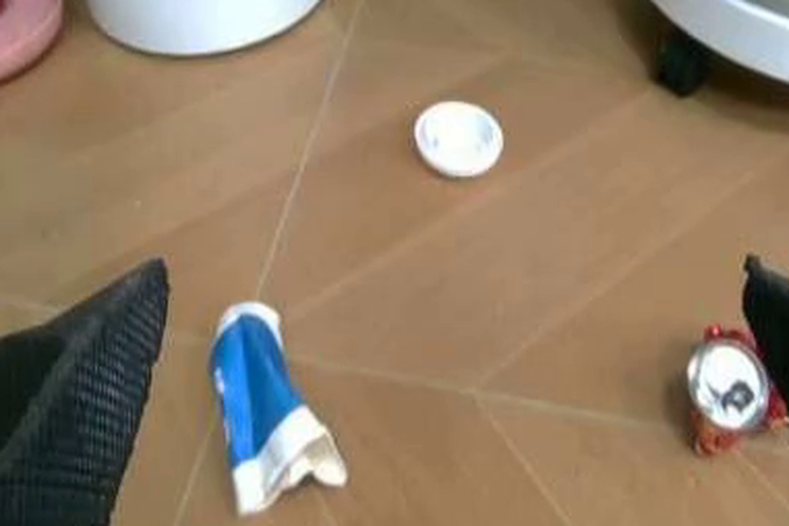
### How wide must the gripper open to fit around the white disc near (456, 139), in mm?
94 mm, roughly.

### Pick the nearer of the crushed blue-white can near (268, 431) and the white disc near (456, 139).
It looks like the crushed blue-white can is nearer.

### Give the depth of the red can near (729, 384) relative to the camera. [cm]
About 48.2 cm from the camera.

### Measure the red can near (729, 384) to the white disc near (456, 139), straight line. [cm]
approx 32.8 cm

